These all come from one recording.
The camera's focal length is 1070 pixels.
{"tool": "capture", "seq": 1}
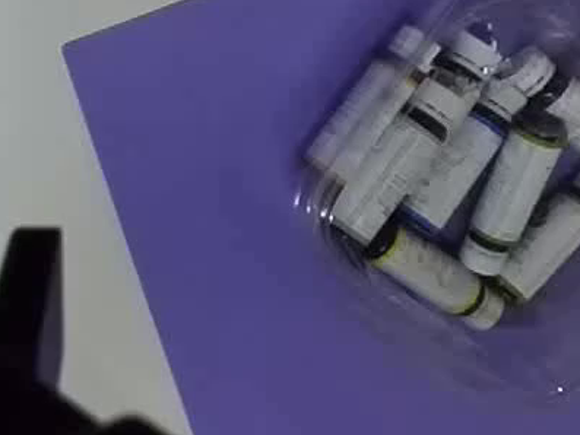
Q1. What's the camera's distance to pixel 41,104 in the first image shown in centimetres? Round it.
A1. 44cm

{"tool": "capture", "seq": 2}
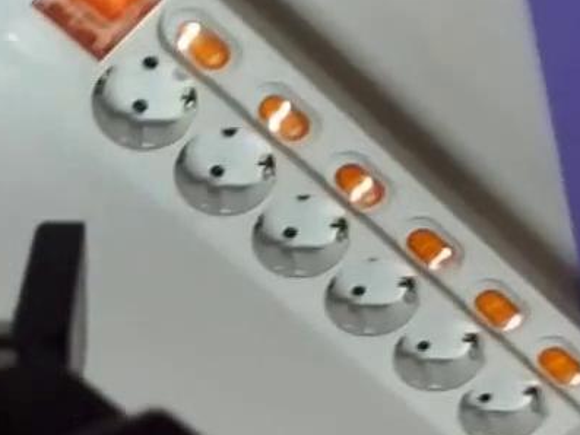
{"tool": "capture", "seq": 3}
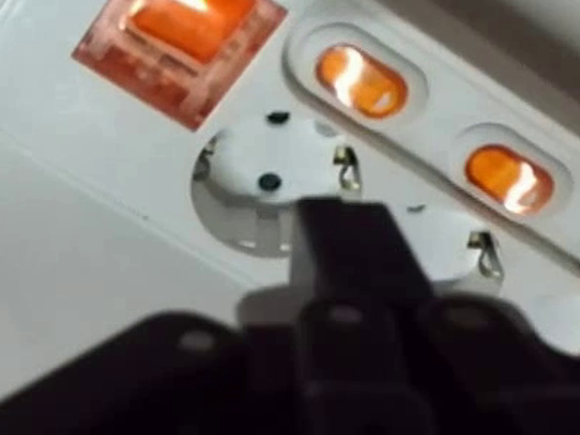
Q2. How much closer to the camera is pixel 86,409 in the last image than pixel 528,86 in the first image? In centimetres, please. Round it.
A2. 39cm

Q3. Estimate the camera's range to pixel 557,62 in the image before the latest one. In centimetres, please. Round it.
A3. 44cm

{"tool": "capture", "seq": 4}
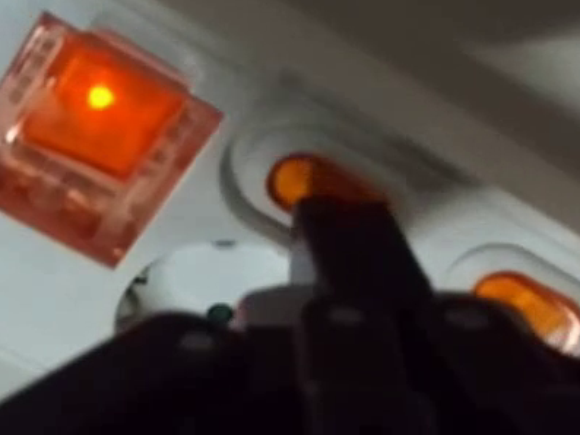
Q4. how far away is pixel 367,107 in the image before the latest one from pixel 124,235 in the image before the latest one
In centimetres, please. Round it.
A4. 9cm

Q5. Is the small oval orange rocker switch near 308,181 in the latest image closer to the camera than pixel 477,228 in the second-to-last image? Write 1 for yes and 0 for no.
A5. 1

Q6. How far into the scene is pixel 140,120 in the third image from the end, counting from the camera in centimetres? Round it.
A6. 41cm

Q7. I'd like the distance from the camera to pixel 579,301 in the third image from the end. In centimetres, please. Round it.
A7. 50cm

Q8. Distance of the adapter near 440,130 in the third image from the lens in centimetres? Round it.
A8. 24cm

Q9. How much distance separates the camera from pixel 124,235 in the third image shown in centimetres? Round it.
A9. 30cm

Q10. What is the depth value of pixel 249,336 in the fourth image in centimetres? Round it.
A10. 13cm

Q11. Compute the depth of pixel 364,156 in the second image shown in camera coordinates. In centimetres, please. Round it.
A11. 41cm

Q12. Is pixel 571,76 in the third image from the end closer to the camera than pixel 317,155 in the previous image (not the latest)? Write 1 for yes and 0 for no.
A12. 0

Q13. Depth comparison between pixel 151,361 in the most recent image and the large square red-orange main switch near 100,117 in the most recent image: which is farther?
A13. The large square red-orange main switch near 100,117 in the most recent image

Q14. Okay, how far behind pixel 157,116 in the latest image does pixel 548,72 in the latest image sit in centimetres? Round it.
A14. 4cm

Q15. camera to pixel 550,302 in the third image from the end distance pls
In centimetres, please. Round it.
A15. 46cm

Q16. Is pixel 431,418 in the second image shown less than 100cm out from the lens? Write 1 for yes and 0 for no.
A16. 1

